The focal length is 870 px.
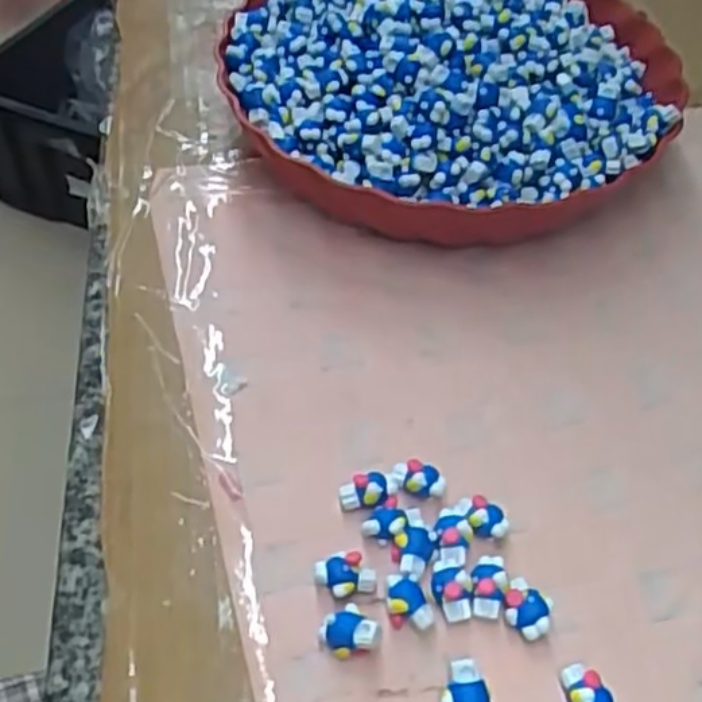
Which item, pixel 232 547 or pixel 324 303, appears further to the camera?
pixel 324 303

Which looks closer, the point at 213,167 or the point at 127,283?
the point at 127,283

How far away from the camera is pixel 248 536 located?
1.080 feet

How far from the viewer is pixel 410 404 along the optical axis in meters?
0.373

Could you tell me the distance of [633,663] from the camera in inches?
11.95

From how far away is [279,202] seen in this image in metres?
0.461

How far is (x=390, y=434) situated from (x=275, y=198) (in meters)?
0.162

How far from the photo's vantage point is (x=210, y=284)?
422 mm

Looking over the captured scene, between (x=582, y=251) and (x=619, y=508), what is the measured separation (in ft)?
0.502

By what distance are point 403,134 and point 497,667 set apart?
251 mm

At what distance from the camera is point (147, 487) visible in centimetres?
34.5

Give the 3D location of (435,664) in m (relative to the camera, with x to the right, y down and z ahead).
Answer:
(0.029, 0.108, 0.300)

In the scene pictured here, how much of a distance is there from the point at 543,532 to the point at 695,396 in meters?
0.107

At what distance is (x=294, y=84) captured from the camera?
17.85 inches

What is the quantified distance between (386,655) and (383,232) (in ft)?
0.695

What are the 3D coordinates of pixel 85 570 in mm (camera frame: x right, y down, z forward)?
(-100, 83, 330)

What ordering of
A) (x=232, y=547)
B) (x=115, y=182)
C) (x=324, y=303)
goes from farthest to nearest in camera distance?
(x=115, y=182)
(x=324, y=303)
(x=232, y=547)

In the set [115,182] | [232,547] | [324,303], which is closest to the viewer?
[232,547]

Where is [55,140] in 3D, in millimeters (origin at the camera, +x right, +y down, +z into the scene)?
(-479, -342, 1433)

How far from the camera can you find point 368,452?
356mm

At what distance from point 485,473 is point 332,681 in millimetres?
103

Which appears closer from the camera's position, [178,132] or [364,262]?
[364,262]

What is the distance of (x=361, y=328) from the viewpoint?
404mm
